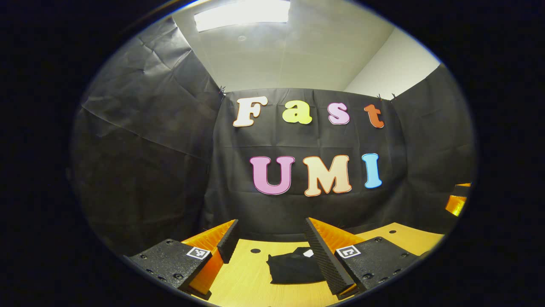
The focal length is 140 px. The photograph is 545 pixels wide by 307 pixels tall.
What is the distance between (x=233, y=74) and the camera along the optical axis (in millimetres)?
1923

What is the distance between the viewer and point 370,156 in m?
0.76

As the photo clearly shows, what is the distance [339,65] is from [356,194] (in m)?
2.15

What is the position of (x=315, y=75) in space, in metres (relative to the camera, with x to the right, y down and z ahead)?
(0.759, -1.576, 1.878)

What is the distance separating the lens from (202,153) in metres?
0.83

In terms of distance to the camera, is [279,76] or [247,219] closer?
[247,219]

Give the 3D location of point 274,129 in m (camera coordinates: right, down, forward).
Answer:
(0.020, -0.210, 0.958)

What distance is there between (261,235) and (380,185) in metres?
0.91

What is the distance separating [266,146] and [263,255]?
75.9cm

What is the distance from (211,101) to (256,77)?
5.209 ft

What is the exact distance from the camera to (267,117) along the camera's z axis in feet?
3.27

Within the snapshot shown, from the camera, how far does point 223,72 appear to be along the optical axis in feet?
6.07

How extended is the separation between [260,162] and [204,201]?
0.50m

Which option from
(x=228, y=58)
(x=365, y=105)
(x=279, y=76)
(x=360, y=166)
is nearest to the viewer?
(x=360, y=166)

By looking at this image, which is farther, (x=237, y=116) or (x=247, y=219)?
(x=237, y=116)

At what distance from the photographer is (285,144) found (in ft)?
2.99

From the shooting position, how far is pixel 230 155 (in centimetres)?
95.2

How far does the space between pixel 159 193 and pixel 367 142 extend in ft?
4.22

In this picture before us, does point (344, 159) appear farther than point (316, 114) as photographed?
No

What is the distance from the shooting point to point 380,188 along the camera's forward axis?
2.239 feet

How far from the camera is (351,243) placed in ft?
0.23

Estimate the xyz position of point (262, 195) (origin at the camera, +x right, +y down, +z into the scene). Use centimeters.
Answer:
(-6.5, 30.2, 83.9)

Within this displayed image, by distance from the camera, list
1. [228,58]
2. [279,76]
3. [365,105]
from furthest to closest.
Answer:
[279,76] → [228,58] → [365,105]
